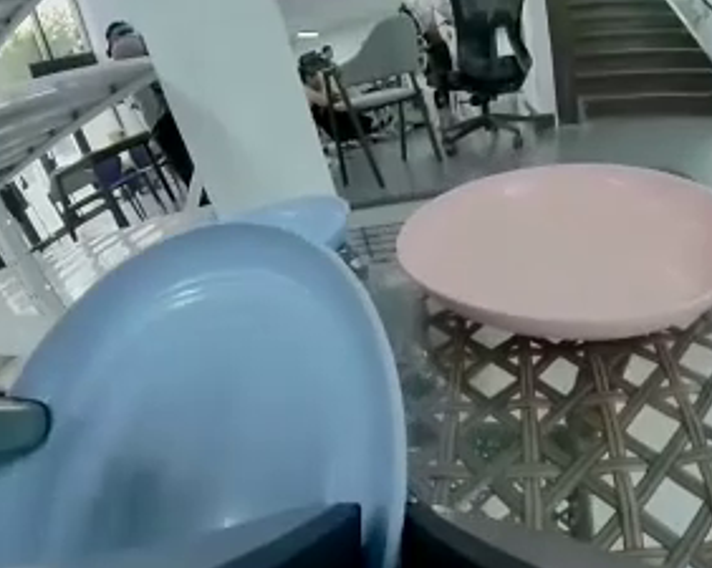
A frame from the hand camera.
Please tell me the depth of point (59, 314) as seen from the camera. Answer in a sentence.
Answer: Point (59, 314) appears at a camera distance of 0.552 meters.
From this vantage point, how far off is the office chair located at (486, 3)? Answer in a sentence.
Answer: The camera sees the office chair located at (486, 3) at a depth of 1.708 meters.
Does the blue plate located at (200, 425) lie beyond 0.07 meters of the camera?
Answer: yep
